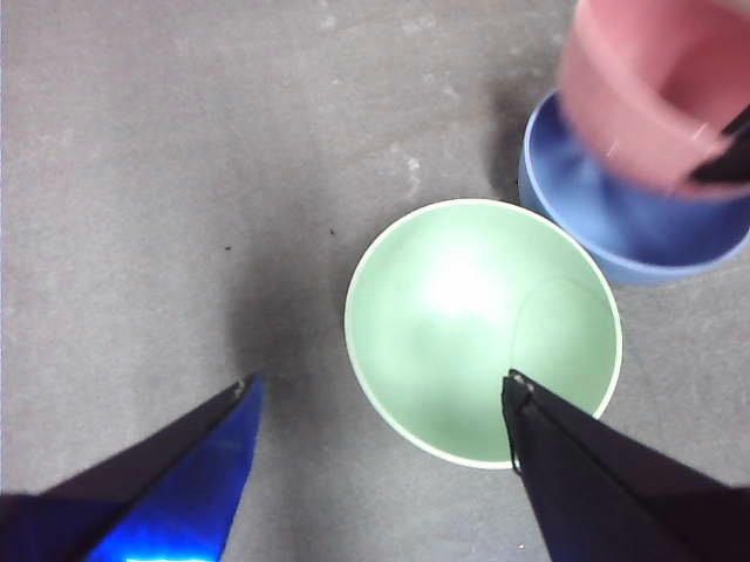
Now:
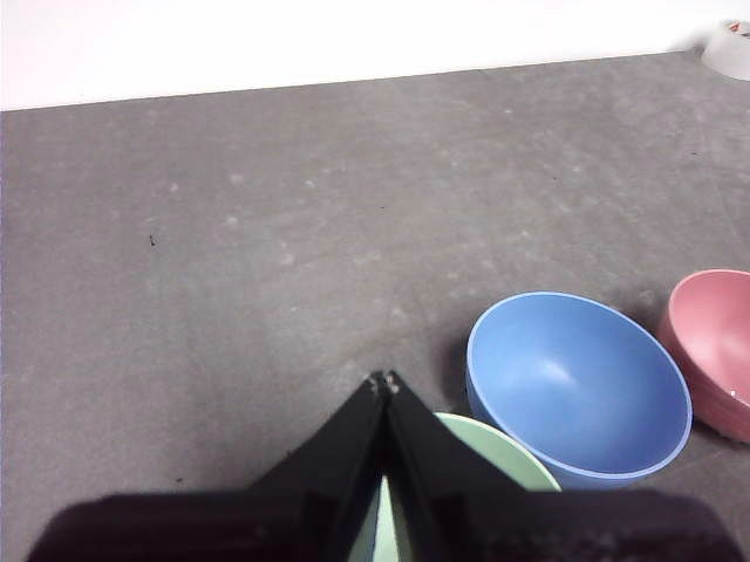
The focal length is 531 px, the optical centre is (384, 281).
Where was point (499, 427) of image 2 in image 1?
[550, 218]
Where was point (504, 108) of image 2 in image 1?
out of view
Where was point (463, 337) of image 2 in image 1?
[519, 124]
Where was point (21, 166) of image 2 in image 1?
out of view
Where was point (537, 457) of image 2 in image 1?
[584, 246]
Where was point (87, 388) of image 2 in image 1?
[129, 154]
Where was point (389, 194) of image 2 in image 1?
out of view
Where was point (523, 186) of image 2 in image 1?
out of view
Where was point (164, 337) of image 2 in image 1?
[201, 106]
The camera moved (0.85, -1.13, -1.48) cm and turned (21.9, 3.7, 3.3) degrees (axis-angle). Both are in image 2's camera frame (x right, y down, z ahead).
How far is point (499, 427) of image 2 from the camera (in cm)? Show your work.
Same point in image 1: (550, 218)
Lens distortion: small
With the camera's turn undone = (550, 218) rotated by (-21.9, -3.7, -3.3) degrees = (518, 415)
Shift in x = 518 - 499 = 19 px
Pixels from centre = 518 - 384 = 134 px
Depth = (focal length · move right - pixels from centre · move ahead) / shift = (531 · 0.85 - 134 · (-1.48)) / 19 = (451.35 - (-198.32)) / 19 = 649.67 / 19 = 34.2 cm
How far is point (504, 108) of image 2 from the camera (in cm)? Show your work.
Same point in image 1: out of view, so can't triangulate
Estimated depth ≈ 79.3 cm
